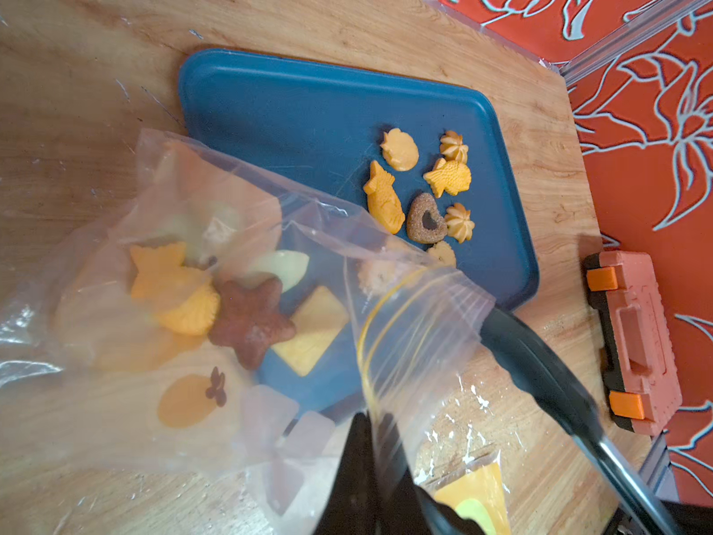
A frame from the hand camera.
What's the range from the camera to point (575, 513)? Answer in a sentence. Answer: Seen from the camera, point (575, 513) lies at a depth of 37.7 cm.
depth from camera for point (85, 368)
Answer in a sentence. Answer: Seen from the camera, point (85, 368) lies at a depth of 17.1 cm.
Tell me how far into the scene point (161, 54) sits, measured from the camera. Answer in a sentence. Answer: The estimated depth of point (161, 54) from the camera is 21.2 cm.
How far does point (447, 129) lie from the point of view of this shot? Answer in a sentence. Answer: The distance from the camera to point (447, 129) is 35.4 cm.
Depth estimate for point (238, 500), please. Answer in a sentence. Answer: Point (238, 500) appears at a camera distance of 19.7 cm.
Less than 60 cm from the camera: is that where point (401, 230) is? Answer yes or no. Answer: yes
